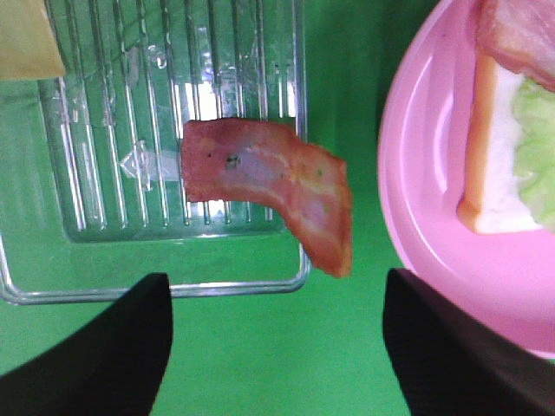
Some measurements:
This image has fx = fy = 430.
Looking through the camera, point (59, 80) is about 8 inches away.
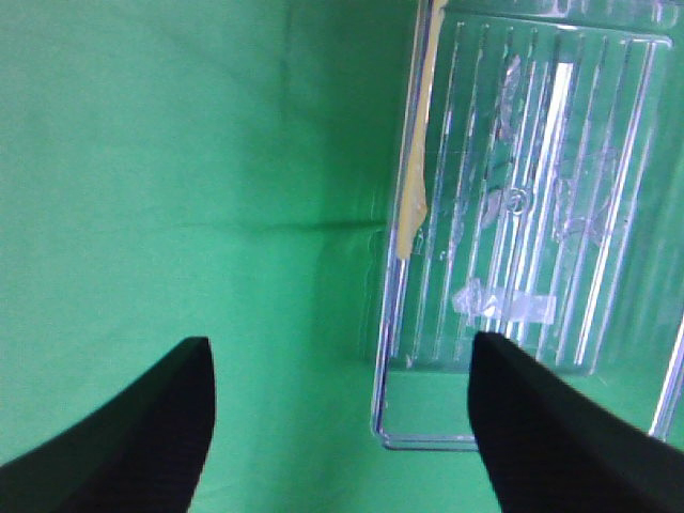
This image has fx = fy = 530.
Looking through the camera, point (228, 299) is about 10 inches away.
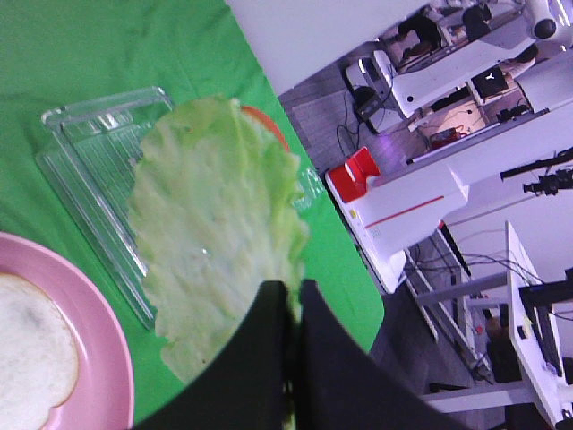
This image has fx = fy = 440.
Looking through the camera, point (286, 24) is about 27 inches away.
